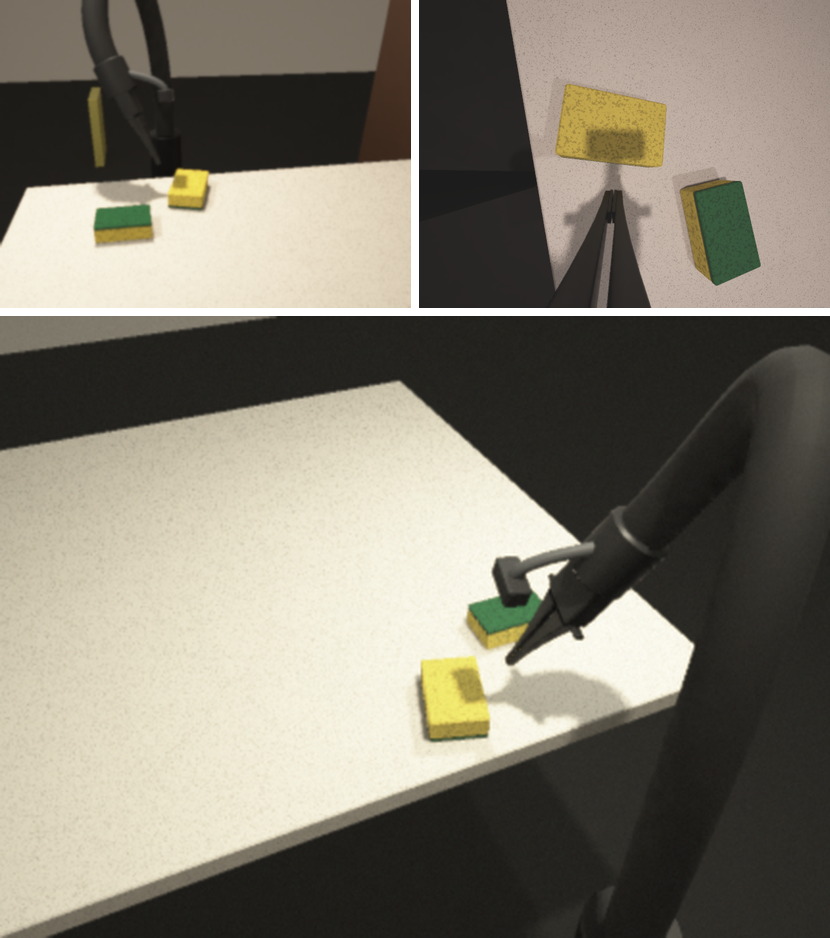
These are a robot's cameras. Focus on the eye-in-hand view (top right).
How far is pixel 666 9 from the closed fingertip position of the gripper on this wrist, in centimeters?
27.2

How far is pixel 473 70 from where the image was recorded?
35.19 inches

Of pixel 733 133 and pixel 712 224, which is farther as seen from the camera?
pixel 733 133

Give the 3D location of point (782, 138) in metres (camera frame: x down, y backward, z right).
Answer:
(-0.025, -0.266, 0.251)

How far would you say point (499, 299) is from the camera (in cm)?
81.7

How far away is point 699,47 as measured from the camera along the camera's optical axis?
0.807 feet

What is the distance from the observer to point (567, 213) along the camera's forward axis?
7.08 inches

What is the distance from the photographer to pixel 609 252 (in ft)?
0.61

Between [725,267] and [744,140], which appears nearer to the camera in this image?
[725,267]

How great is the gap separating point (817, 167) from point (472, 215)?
4.066 ft

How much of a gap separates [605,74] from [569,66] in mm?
43

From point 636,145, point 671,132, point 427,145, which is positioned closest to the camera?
point 636,145

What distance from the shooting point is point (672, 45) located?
235mm

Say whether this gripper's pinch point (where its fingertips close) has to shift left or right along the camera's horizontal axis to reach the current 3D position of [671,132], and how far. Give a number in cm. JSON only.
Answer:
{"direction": "right", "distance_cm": 7.0}

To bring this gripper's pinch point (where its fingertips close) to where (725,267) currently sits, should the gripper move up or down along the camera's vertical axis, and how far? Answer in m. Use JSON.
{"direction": "down", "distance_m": 0.093}

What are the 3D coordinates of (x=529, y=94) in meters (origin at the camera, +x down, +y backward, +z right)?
(-0.065, -0.183, -0.105)

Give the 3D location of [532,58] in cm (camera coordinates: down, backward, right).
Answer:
(-10.8, -18.8, -10.3)

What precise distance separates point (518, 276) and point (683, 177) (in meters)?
1.06

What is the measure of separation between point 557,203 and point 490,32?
1254 mm

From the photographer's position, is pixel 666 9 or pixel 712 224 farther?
pixel 666 9

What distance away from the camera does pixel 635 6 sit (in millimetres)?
227

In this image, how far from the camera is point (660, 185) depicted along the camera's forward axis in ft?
0.68

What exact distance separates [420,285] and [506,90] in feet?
3.27

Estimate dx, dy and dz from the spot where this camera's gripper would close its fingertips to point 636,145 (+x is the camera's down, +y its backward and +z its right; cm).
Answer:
(-3.9, -4.7, 2.0)

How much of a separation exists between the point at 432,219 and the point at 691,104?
3.954ft

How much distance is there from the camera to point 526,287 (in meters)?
0.85

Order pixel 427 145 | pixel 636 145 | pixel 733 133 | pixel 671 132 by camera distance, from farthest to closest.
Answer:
1. pixel 427 145
2. pixel 733 133
3. pixel 671 132
4. pixel 636 145
